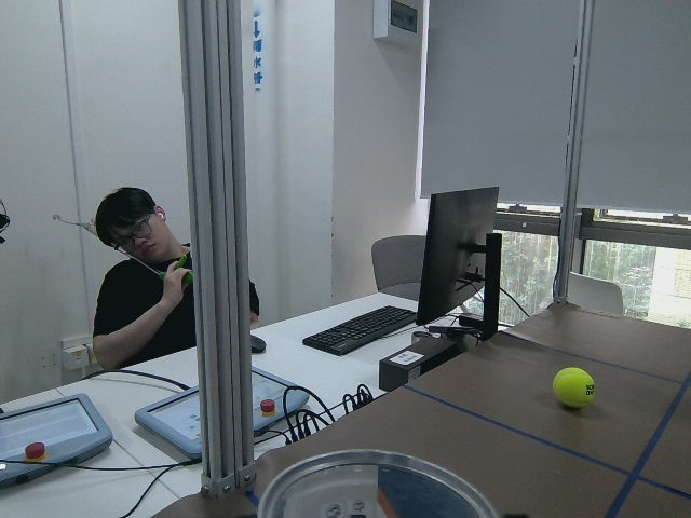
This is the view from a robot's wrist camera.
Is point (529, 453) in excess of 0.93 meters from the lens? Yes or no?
No.

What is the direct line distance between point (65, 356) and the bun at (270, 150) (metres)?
This image doesn't seem to have a bun in it.

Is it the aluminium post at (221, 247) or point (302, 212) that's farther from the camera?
Point (302, 212).

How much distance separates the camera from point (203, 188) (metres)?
Around 0.56 meters.

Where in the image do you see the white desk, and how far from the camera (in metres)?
(314, 373), 1.24 meters

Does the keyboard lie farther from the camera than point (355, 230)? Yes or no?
No.

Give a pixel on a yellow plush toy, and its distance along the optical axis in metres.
There isn't a yellow plush toy in this view.

